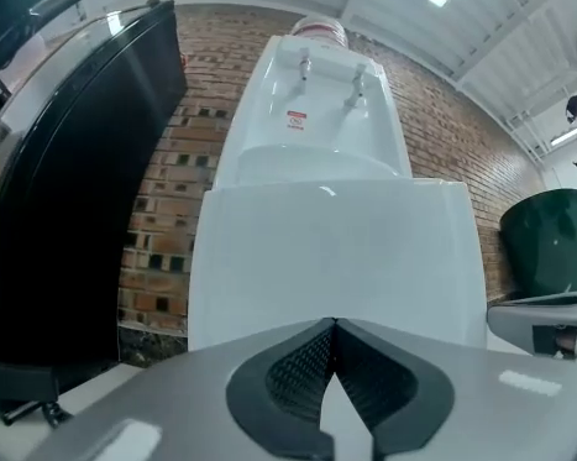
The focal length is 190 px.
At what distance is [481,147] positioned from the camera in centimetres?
105.9

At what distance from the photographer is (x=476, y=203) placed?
84.3 centimetres

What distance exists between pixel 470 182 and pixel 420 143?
0.503 metres

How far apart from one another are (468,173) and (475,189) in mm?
128

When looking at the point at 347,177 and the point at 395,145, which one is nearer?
the point at 347,177

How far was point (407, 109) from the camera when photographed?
93.0 cm

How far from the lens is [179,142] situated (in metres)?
0.644

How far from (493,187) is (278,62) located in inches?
71.60

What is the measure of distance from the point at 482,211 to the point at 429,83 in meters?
1.320

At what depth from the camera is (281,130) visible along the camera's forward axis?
0.940ft

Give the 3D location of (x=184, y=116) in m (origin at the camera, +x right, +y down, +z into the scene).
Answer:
(-0.436, -0.449, 0.674)

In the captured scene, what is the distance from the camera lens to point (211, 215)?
0.201 meters

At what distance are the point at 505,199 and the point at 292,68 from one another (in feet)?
6.588

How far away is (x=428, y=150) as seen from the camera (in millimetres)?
861

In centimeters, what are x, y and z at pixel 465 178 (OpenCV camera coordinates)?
(116.2, -36.7, 87.8)

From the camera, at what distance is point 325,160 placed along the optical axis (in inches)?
8.44

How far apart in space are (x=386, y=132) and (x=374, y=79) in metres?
0.166

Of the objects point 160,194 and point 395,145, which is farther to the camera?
point 160,194

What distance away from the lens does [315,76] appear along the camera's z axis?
33.5cm

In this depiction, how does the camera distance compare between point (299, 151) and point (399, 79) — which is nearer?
point (299, 151)

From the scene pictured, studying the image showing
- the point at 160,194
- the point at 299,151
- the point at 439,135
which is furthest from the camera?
the point at 439,135

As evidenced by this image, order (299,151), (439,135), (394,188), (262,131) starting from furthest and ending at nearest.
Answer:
1. (439,135)
2. (262,131)
3. (299,151)
4. (394,188)

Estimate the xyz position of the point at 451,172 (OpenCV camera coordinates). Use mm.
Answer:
(1001, -382, 861)
